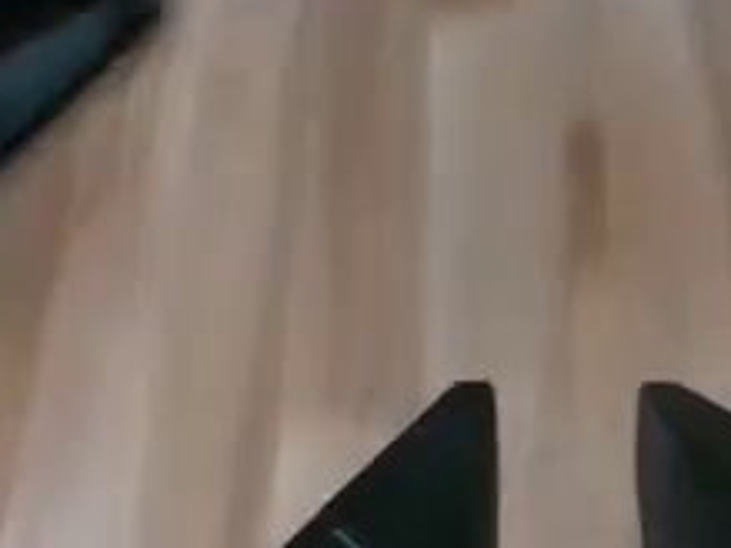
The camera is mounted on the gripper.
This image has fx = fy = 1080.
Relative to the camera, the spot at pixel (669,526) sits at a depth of 0.090m.
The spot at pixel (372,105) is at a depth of 0.371m.
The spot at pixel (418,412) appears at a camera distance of 0.311m.
